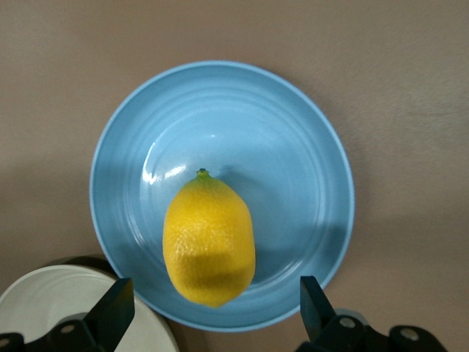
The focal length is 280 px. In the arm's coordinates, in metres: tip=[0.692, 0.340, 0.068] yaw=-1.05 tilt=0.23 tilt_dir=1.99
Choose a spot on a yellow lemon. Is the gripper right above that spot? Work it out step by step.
Yellow lemon: at (209, 238)
Where the gripper would land: (218, 279)
Gap right in the picture ≈ -0.005 m
Gap up in the picture ≈ 0.023 m
Picture right, in the arm's axes = (cos(yaw), sin(yaw)) = (cos(-1.05), sin(-1.05)) = (0.498, -0.867)
Picture up, in the arm's axes = (-sin(yaw), cos(yaw)) = (0.867, 0.498)
Move = gap right × picture right + gap up × picture up = -0.005 × (0.498, -0.867) + 0.023 × (0.867, 0.498) = (0.017, 0.016) m
New position = tip + move = (0.692, 0.340) + (0.017, 0.016) = (0.709, 0.356) m
Distance to move = √(0.017² + 0.016²) = 0.023 m
Lined up (within 0.02 m)? 0.023 ≥ 0.02, so no
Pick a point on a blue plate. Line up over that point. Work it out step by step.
Blue plate: at (293, 147)
Where the gripper would land: (218, 279)
Gap right in the picture ≈ 0.042 m
Gap up in the picture ≈ 0.076 m
Picture right, in the arm's axes = (cos(yaw), sin(yaw)) = (cos(-1.05), sin(-1.05)) = (0.498, -0.867)
Picture up, in the arm's axes = (-sin(yaw), cos(yaw)) = (0.867, 0.498)
Move = gap right × picture right + gap up × picture up = 0.042 × (0.498, -0.867) + 0.076 × (0.867, 0.498) = (0.087, 0.001) m
New position = tip + move = (0.692, 0.340) + (0.087, 0.001) = (0.779, 0.341) m
Distance to move = √(0.087² + 0.001²) = 0.087 m
Lined up already (within 0.02 m)? 0.087 ≥ 0.02, so no
